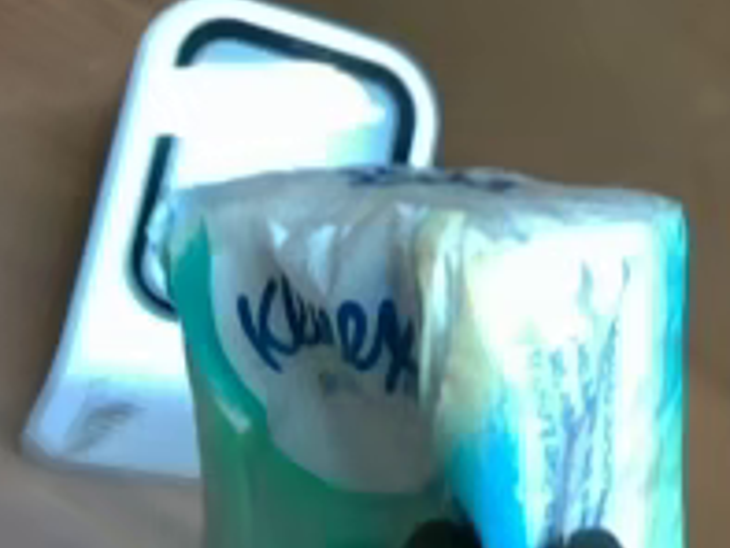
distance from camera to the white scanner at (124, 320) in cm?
32.1 centimetres
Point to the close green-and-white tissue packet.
(435, 416)
